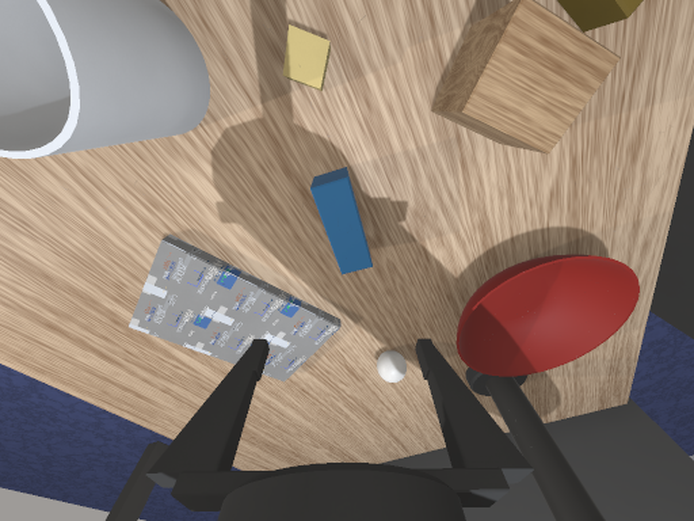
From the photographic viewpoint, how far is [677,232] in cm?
45.0

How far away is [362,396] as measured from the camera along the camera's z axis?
1.397 feet

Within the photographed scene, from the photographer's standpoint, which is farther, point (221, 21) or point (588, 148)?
point (588, 148)

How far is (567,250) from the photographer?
0.893ft

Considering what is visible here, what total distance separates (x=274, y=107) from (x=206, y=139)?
0.064 meters

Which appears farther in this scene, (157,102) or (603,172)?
(603,172)

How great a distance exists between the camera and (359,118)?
19.5 cm

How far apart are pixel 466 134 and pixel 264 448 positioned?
2.229 ft

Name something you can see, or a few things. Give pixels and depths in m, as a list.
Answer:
- bowl (545,314): 0.315 m
- mug (110,75): 0.102 m
- book (227,310): 0.284 m
- ball (392,367): 0.324 m
- block (342,220): 0.200 m

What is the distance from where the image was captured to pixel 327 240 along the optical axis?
0.835ft

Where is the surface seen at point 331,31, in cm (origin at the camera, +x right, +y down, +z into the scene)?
(-1.1, -16.0, 16.6)

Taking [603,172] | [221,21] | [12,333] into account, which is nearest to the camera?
[221,21]

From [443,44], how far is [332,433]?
0.623m

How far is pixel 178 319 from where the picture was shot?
0.289 m

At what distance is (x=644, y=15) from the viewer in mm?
168

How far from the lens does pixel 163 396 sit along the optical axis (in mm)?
403

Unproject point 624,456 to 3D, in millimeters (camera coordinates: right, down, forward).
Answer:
(501, 354, 429)

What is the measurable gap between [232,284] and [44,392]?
2381 mm
